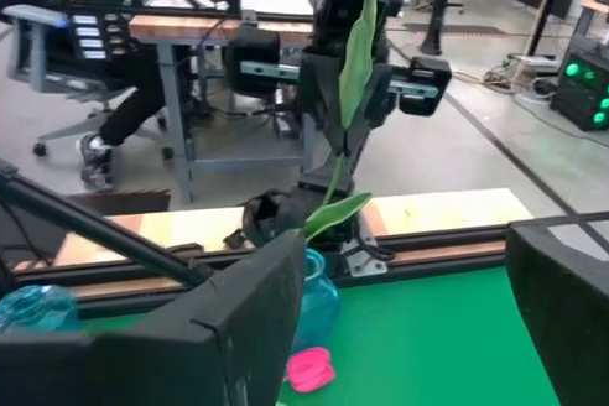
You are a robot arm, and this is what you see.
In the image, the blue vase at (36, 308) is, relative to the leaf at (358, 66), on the left.
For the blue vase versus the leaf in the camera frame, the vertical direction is down.
